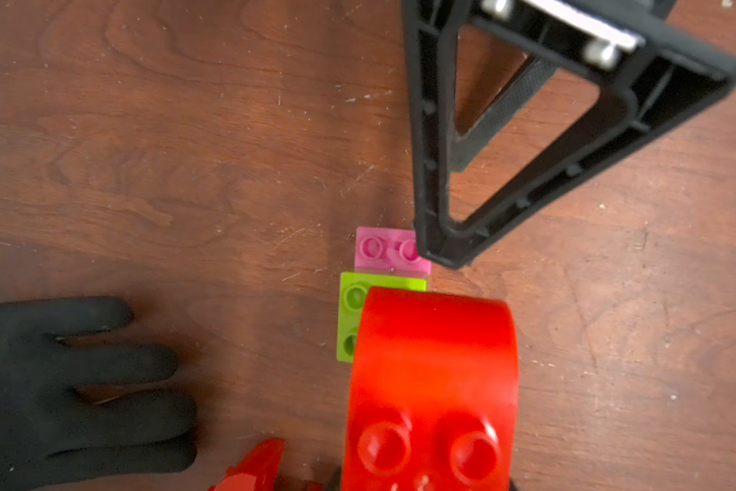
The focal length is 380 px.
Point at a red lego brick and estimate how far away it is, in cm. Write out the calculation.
Location: (428, 427)
Opposite edges: (346, 432), (512, 448)
Size in pixels = √((512 - 346)² + (448 - 432)²) = 167 px
Real size ≈ 3.1 cm
Distance from the camera = focal length · real size / size in pixels = 380 · 3.1 / 167 = 7.1 cm
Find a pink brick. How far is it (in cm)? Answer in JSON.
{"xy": [392, 250], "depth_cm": 16.0}
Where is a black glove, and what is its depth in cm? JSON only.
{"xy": [8, 411], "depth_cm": 19.2}
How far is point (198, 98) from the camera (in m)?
0.202
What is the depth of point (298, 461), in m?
0.211
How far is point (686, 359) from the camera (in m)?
0.189
